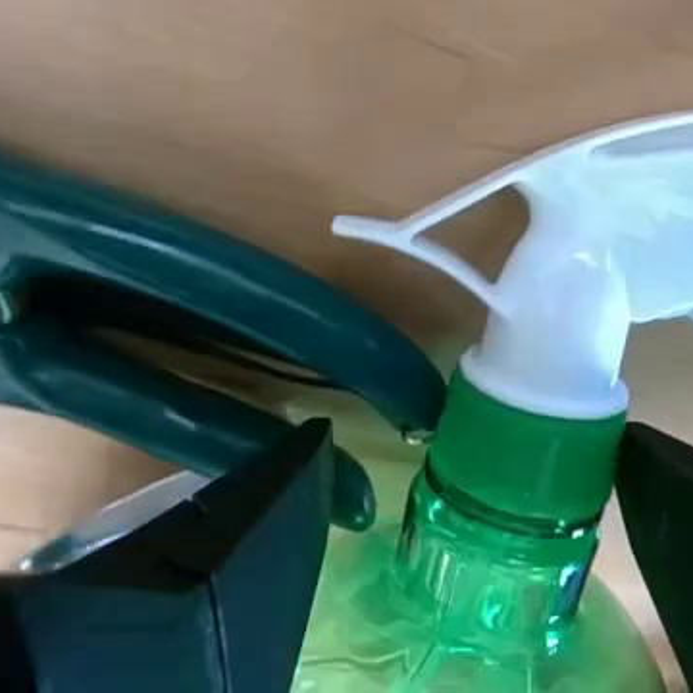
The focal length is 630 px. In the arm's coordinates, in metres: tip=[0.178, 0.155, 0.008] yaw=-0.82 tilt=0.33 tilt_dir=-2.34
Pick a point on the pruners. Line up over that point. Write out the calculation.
Pruners: at (99, 307)
Where the gripper would land: (483, 449)
Error right in the image ≈ -0.065 m
Error up in the image ≈ 0.021 m
Image right, in the arm's axes = (cos(yaw), sin(yaw)) = (cos(-0.82), sin(-0.82)) = (0.682, -0.731)
Image up, in the arm's axes = (-sin(yaw), cos(yaw)) = (0.731, 0.682)
Move = error right * image right + error up * image up = -0.065 * (0.682, -0.731) + 0.021 * (0.731, 0.682) = (-0.029, 0.062) m
New position = tip + move = (0.178, 0.155) + (-0.029, 0.062) = (0.149, 0.217) m
Distance to move = sqrt((-0.029)^2 + 0.062^2) = 0.068 m
Lined up to begin with (within 0.02 m)? 0.068 >= 0.02, so no
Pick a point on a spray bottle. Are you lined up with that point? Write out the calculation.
Spray bottle: at (618, 403)
Where the gripper would land: (483, 449)
Error right in the image ≈ 0.019 m
Error up in the image ≈ 0.015 m
Image right, in the arm's axes = (cos(yaw), sin(yaw)) = (cos(-0.82), sin(-0.82)) = (0.682, -0.731)
Image up, in the arm's axes = (-sin(yaw), cos(yaw)) = (0.731, 0.682)
Move = error right * image right + error up * image up = 0.019 * (0.682, -0.731) + 0.015 * (0.731, 0.682) = (0.024, -0.004) m
New position = tip + move = (0.178, 0.155) + (0.024, -0.004) = (0.202, 0.151) m
Distance to move = sqrt(0.024^2 + (-0.004)^2) = 0.024 m
Lined up (within 0.02 m)? 0.024 >= 0.02, so no
